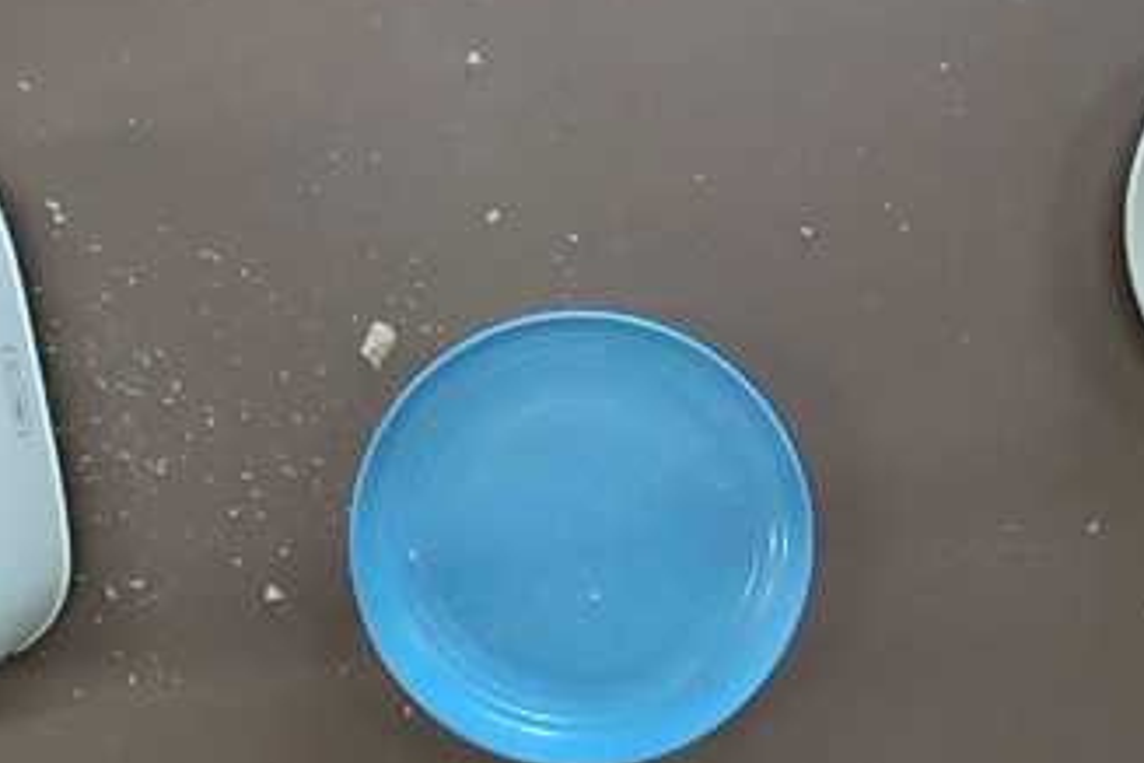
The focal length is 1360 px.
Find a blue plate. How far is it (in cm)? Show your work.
Location: (582, 505)
Edge pixels: (351, 540), (809, 540)
Size in pixels = 809 - 351 = 458 px
Actual size: about 19.6 cm
Distance from the camera = focal length * actual size / size in pixels = 1360 * 19.6 / 458 = 58.2 cm
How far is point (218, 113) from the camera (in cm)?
59.7
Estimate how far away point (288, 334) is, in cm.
60.1
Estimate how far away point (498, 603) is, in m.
0.598
